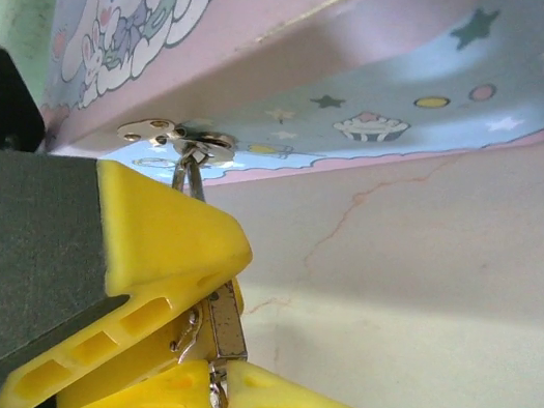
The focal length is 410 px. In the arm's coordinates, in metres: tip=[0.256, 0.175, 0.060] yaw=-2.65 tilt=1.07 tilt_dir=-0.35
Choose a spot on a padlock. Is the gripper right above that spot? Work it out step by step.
Padlock: at (226, 320)
Going straight down, the gripper lands at: (220, 380)
Gap right in the image ≈ 0.003 m
Gap up in the image ≈ 0.013 m
Image right, in the arm's axes = (cos(yaw), sin(yaw)) = (cos(-2.65), sin(-2.65)) = (-0.882, -0.472)
Image up, in the arm's axes = (-sin(yaw), cos(yaw)) = (0.472, -0.882)
Move = gap right × image right + gap up × image up = 0.003 × (-0.882, -0.472) + 0.013 × (0.472, -0.882) = (0.003, -0.013) m
Goal = tip + move = (0.256, 0.175) + (0.003, -0.013) = (0.259, 0.162) m
Length of the move = √(0.003² + (-0.013)²) = 0.013 m
Lined up (within 0.02 m)? 0.013 < 0.02, so yes
